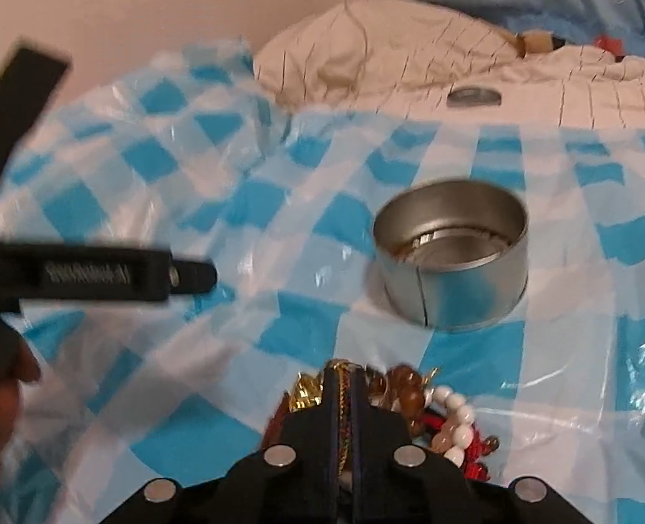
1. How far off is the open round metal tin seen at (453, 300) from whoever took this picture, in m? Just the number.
0.200
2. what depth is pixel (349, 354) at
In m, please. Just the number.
0.217
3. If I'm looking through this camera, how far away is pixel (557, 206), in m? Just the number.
0.275
